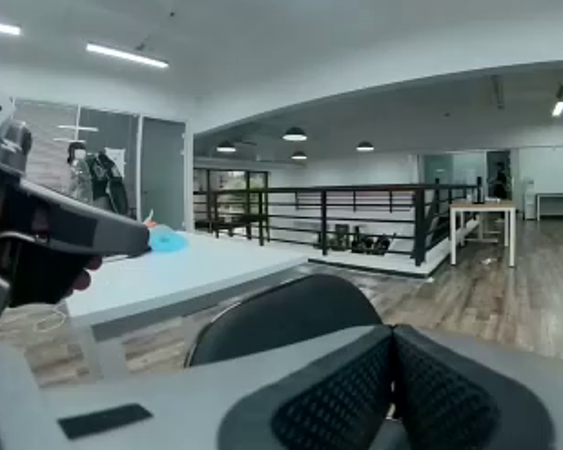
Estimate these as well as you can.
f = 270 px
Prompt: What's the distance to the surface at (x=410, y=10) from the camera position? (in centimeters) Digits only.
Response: 232.1

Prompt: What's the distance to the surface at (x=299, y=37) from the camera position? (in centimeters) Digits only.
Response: 356.0

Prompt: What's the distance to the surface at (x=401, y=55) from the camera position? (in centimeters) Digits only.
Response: 250.1

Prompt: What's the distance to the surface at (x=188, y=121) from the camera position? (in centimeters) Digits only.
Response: 577.5

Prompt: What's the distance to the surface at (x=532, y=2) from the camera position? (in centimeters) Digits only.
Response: 135.1

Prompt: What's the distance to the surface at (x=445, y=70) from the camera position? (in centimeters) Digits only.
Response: 215.7

